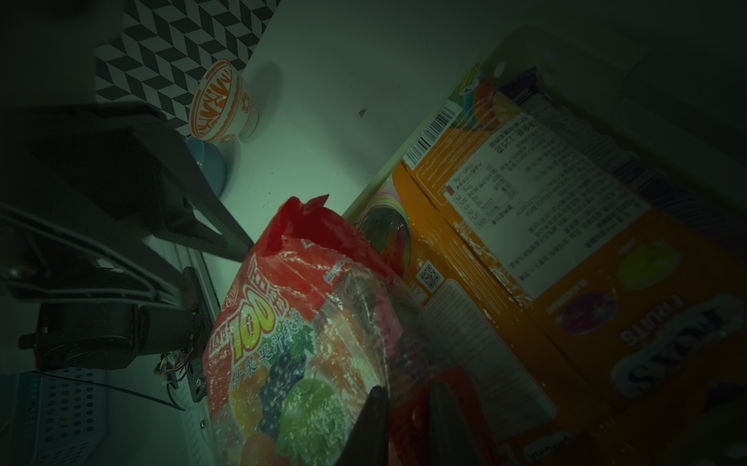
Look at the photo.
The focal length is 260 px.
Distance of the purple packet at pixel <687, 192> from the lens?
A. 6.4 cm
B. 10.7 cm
B

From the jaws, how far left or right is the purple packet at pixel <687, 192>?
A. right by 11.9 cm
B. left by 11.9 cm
A

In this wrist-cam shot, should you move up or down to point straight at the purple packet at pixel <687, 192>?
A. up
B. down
A

